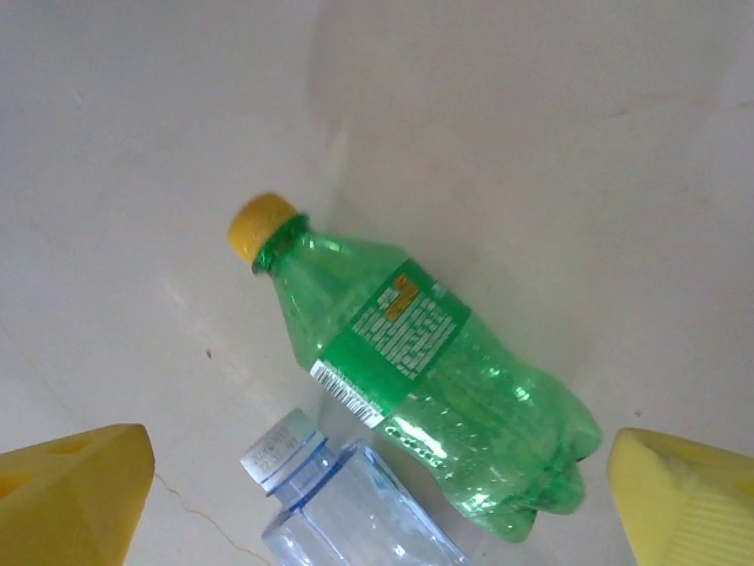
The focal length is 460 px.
- Explaining to a person looking back at the camera: is the green plastic bottle at pixel 391,342 on their left or right relative to the gold cap at pixel 268,211?
a: left
b: right
- a
- Seen from the reverse side of a transparent slide of this photo, which side of the green plastic bottle at pixel 391,342 is the gold cap at pixel 268,211 on: left or right?
a: right
b: left
- a
- In pixel coordinates where y counts downward from the top row, which of the green plastic bottle at pixel 391,342 or the gold cap at pixel 268,211 has the smaller y value?
a: the gold cap
b: the green plastic bottle
- a
